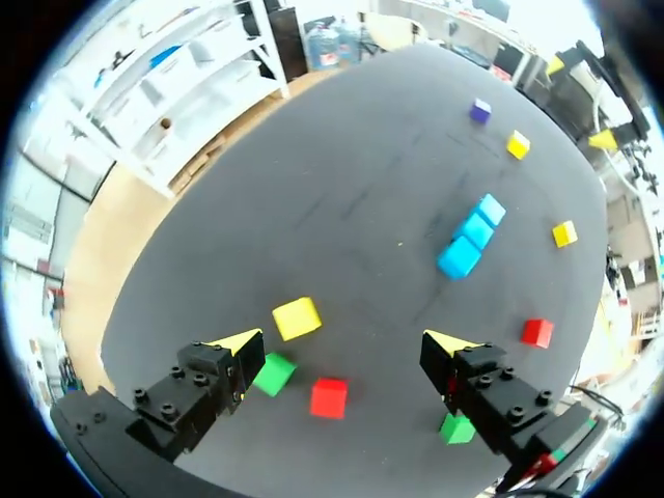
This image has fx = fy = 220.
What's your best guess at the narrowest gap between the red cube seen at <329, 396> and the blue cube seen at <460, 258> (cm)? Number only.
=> 14.8
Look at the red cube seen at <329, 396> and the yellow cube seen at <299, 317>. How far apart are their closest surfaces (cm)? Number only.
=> 4.7
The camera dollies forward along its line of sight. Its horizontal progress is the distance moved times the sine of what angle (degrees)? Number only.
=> 16
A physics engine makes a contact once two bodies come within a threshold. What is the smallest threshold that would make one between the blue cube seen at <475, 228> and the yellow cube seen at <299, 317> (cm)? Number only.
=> 15.7
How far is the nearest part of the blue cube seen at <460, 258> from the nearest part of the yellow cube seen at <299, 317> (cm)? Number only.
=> 13.1
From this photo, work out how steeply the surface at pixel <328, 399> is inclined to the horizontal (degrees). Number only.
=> 4
